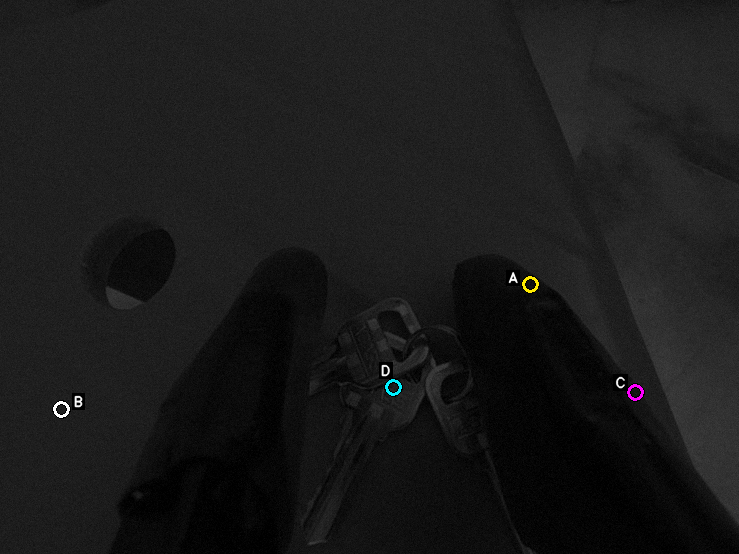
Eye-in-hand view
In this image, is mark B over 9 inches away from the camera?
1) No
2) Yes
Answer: 1
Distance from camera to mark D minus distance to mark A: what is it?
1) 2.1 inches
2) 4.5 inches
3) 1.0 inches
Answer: 3
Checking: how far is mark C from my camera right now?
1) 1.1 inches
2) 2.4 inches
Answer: 2
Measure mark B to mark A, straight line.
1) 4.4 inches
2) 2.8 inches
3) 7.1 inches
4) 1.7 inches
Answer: 1
